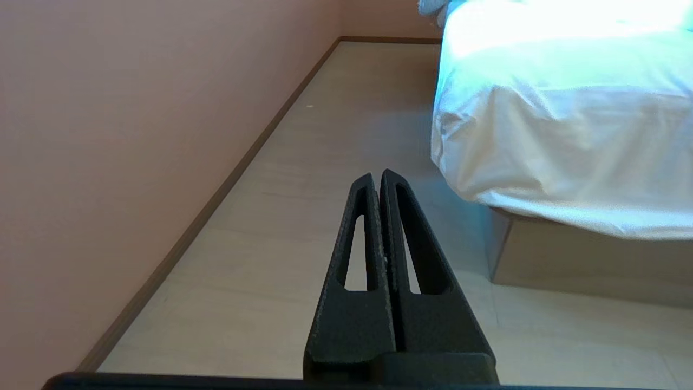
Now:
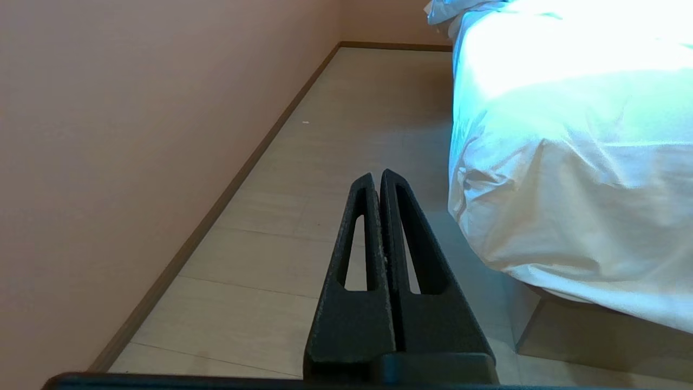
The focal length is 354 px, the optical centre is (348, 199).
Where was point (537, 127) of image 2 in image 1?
[491, 77]
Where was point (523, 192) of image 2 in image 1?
[482, 128]
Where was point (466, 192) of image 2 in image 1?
[443, 136]
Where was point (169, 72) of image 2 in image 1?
[197, 51]
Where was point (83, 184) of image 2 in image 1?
[134, 138]
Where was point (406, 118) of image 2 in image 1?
[402, 102]
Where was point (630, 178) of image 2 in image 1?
[559, 113]
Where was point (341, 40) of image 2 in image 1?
[341, 34]
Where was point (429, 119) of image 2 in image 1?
[423, 103]
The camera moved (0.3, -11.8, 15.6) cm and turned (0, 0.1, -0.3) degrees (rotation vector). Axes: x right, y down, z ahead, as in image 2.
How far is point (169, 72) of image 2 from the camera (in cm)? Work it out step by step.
Match in image 1: (197, 51)
Lens distortion: small
Without the rotation = (197, 51) rotated by (0, -0.1, 0.3) degrees = (197, 50)
Shift in x = 197 - 169 = 28 px
Pixels from centre = 197 - 348 = -151 px
Depth = (focal length · move right - pixels from centre · move ahead) / shift = (354 · 0.3 - (-151) · 15.6) / 28 = (106.2 - (-2355.6)) / 28 = 2461.8 / 28 = 87.9 cm
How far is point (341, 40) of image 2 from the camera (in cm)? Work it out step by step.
Match in image 1: (341, 34)
Lens distortion: small
Without the rotation = (341, 34) rotated by (0, -0.1, 0.3) degrees = (341, 34)
Shift in y = 34 - 40 = -6 px, too small to triangulate
Estimated depth ≈ 264.7 cm
